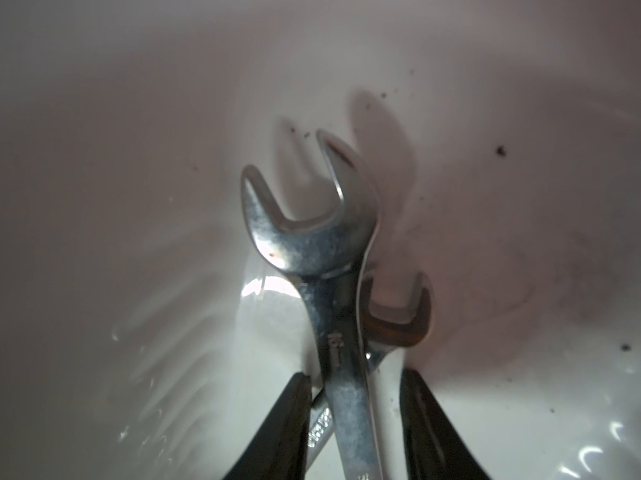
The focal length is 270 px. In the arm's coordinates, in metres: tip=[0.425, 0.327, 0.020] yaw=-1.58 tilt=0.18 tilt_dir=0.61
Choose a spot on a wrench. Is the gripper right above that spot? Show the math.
Wrench: at (315, 249)
Going straight down, the gripper lands at: (353, 390)
Gap right in the picture: about -0.009 m
Gap up in the picture: about 0.053 m
Picture right, in the arm's axes = (cos(yaw), sin(yaw)) = (cos(-1.58), sin(-1.58)) = (-0.009, -1.000)
Picture up, in the arm's axes = (-sin(yaw), cos(yaw)) = (1.000, -0.009)
Move = gap right * picture right + gap up * picture up = -0.009 * (-0.009, -1.000) + 0.053 * (1.000, -0.009) = (0.053, 0.009) m
Goal = tip + move = (0.425, 0.327) + (0.053, 0.009) = (0.478, 0.336) m
Distance to move = sqrt(0.053^2 + 0.009^2) = 0.054 m
Lined up (within 0.02 m)? 0.054 >= 0.02, so no
